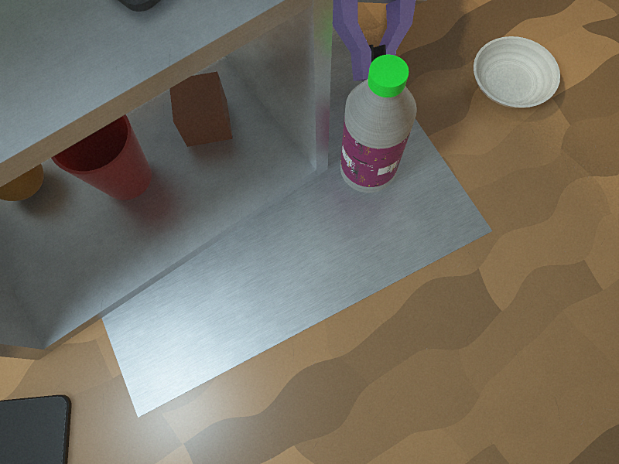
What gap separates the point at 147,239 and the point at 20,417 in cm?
19.8

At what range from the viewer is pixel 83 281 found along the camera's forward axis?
457 millimetres

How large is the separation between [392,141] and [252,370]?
25.0 cm

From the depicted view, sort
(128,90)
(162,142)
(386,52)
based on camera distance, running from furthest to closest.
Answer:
(162,142)
(386,52)
(128,90)

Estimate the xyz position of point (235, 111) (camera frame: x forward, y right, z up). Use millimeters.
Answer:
(515, -83, 135)

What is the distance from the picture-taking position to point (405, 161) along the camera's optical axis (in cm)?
50.7

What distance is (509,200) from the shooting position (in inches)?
19.36

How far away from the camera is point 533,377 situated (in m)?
0.43

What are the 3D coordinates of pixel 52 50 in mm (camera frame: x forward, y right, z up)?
(253, -141, 100)

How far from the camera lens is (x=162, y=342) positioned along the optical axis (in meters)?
0.45

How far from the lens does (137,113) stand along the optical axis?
517mm

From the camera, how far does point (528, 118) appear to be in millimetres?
523

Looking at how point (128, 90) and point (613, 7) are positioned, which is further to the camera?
point (613, 7)

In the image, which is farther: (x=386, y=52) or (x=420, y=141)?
(x=420, y=141)

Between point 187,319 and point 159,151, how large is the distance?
0.18 meters

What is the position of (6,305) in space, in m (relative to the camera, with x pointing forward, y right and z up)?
(0.425, -0.280, -0.067)

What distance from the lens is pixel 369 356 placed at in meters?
0.44

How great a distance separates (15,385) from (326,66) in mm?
414

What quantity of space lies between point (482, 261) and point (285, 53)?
281mm

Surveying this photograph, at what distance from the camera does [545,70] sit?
0.53 metres

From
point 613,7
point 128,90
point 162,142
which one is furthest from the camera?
point 613,7

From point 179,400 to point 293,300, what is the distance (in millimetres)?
143
